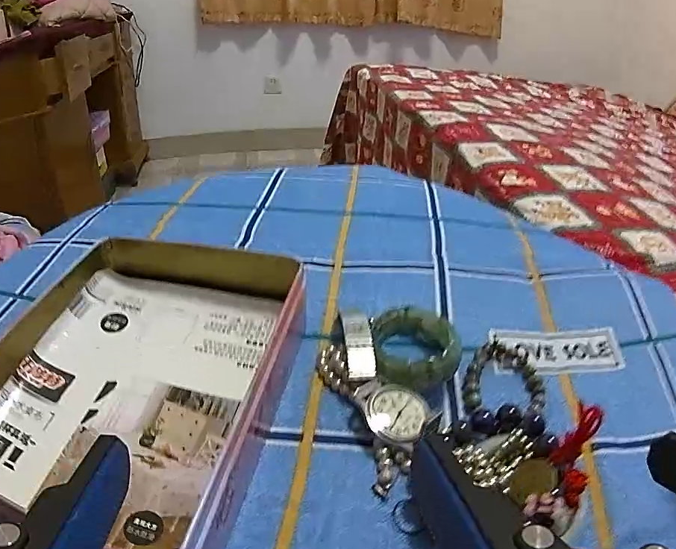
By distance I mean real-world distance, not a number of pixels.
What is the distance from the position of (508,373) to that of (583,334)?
7.2cm

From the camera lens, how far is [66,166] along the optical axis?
3.559ft

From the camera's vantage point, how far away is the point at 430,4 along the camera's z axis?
1.907 m

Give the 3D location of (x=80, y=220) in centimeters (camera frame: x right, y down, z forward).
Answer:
(-23.9, -5.6, 38.3)

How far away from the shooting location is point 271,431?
0.224 metres

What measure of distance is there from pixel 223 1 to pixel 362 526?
7.041ft

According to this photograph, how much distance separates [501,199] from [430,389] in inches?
15.08

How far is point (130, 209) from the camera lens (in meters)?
0.398

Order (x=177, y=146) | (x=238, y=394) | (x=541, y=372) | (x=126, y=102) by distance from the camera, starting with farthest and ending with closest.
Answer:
(x=177, y=146) → (x=126, y=102) → (x=541, y=372) → (x=238, y=394)

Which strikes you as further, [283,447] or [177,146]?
[177,146]

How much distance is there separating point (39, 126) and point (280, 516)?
45.27 inches

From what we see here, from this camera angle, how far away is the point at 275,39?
6.495ft

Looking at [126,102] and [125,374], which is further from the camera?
[126,102]

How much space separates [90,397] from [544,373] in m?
0.272

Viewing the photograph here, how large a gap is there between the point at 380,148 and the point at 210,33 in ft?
4.363

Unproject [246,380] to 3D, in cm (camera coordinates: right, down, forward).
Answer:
(-5.0, 5.9, 24.8)

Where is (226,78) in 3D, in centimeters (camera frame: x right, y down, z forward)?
(-50.7, -96.3, 204.3)

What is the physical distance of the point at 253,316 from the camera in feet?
0.941

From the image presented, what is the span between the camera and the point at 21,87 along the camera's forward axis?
0.871 meters

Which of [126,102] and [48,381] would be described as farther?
[126,102]

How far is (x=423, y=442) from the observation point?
0.107m

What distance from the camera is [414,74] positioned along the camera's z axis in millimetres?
1196

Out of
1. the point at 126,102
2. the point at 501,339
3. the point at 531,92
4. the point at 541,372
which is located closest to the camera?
the point at 541,372
